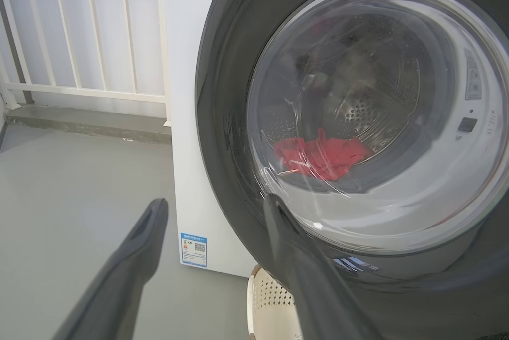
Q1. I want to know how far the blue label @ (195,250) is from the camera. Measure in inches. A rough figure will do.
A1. 22 in

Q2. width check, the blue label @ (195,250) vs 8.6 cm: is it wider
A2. No

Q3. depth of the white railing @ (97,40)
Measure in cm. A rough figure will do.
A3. 101 cm

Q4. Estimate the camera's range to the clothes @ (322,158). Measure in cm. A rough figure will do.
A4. 45 cm

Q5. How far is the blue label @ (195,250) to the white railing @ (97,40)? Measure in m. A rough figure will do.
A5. 0.96 m

